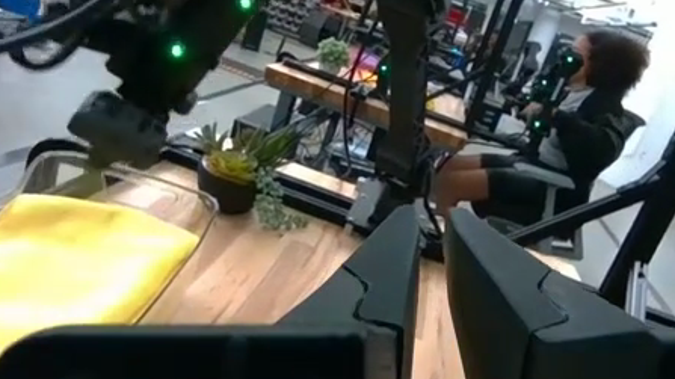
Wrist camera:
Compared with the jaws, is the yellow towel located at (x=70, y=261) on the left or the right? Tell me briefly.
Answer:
The answer is left.
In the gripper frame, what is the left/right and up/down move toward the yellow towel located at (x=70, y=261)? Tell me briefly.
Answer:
Shift 27.8cm to the left and 17.1cm down.
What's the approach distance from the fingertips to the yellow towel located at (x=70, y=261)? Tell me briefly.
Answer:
The yellow towel located at (x=70, y=261): 24.6cm.
